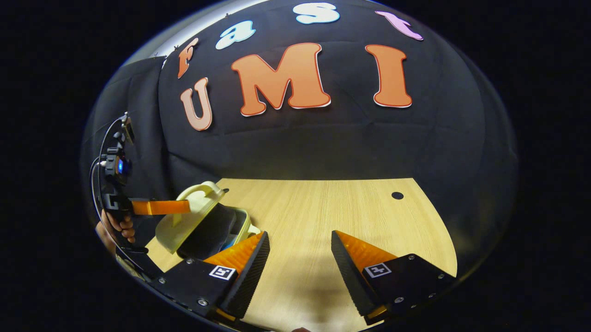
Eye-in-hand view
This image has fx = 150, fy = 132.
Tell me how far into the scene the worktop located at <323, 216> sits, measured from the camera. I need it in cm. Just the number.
48.5
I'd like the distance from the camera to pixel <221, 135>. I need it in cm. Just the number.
62.0
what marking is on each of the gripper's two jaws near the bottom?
a black and white square marker
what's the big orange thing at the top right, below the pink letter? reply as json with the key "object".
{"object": "letter i"}
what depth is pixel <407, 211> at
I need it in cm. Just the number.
40.8
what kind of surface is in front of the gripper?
a light wood-look tabletop
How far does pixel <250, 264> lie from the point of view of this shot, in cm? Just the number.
8.4
